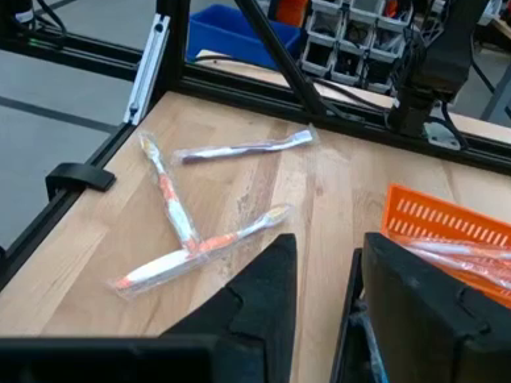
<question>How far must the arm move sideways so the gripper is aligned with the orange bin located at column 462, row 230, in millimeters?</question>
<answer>170 millimeters to the right</answer>
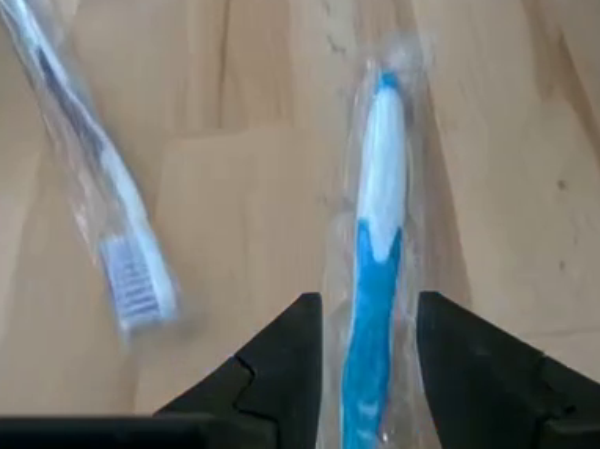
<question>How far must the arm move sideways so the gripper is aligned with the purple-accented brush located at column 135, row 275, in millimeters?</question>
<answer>61 millimeters to the left</answer>
